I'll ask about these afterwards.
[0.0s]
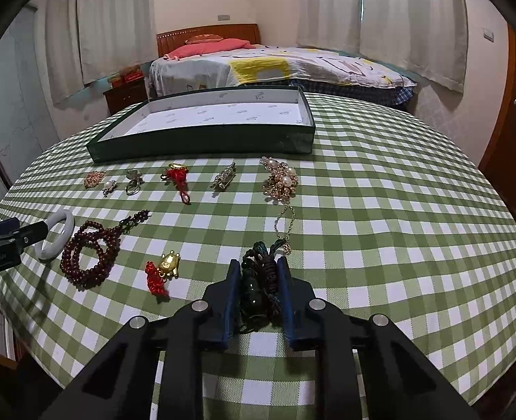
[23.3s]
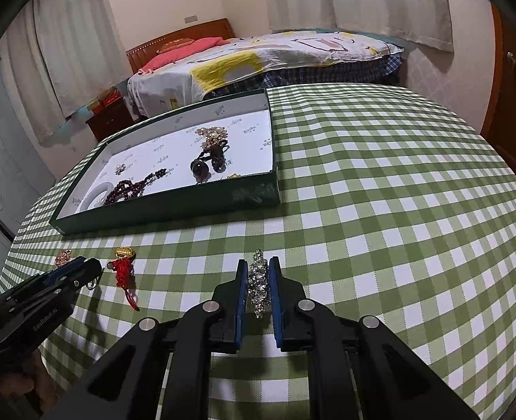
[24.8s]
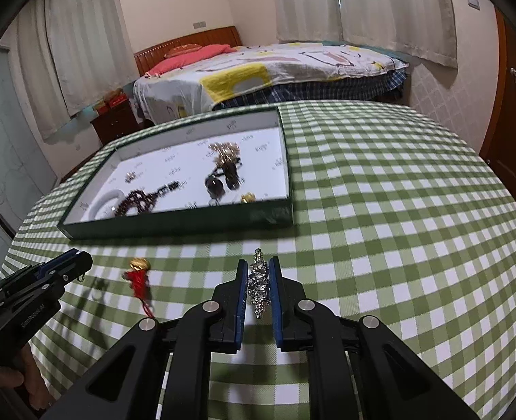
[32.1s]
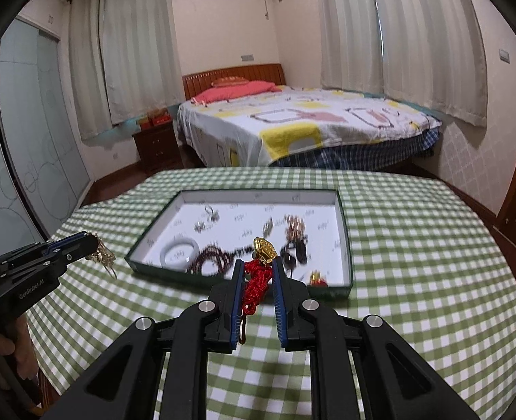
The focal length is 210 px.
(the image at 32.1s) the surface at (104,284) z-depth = 277 millimetres
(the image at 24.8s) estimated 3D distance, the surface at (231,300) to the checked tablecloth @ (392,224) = 156 millimetres
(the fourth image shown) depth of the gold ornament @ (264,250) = 134 millimetres
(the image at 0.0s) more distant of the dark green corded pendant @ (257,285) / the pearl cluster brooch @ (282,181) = The pearl cluster brooch
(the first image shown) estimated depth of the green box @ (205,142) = 225 millimetres
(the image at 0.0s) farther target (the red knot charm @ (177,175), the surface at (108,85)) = The surface at (108,85)
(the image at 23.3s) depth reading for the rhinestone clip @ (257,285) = 113 millimetres
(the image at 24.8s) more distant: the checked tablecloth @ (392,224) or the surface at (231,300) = The checked tablecloth @ (392,224)
